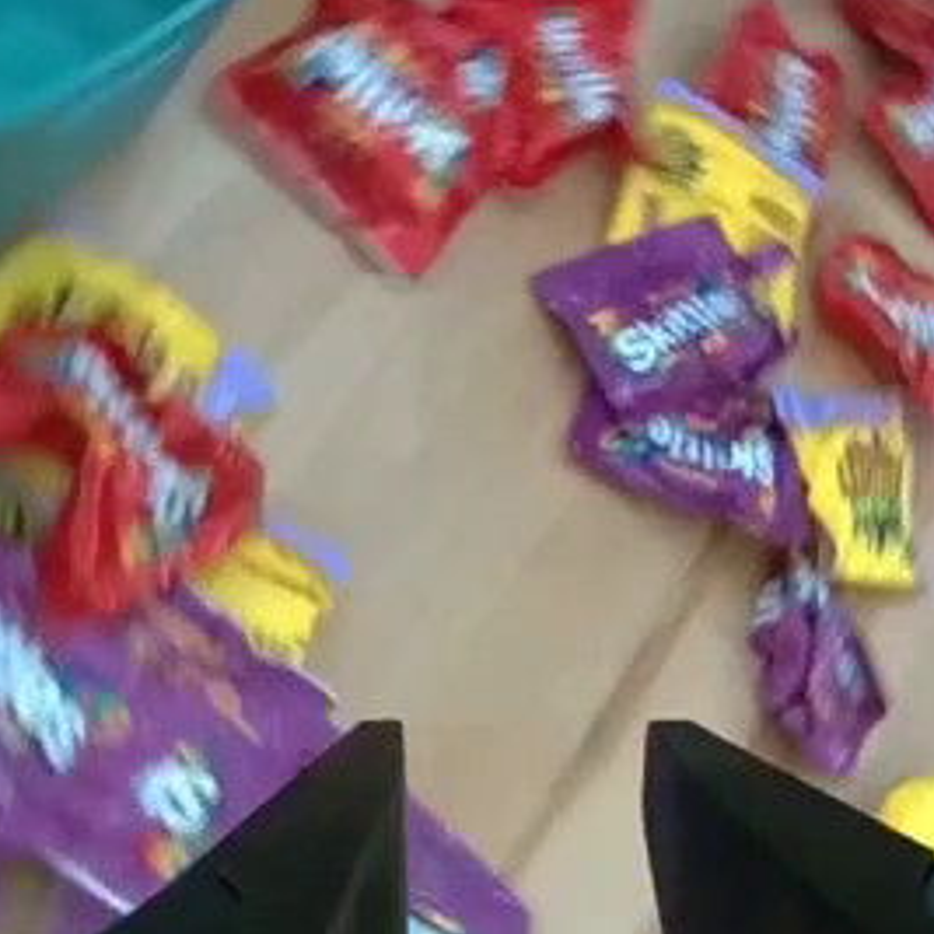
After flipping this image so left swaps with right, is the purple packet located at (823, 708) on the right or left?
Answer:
left
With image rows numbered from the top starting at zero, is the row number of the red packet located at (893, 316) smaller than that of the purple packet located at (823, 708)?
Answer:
yes
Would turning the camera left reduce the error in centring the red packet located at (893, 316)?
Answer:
no
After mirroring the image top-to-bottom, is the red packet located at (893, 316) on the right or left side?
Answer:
right
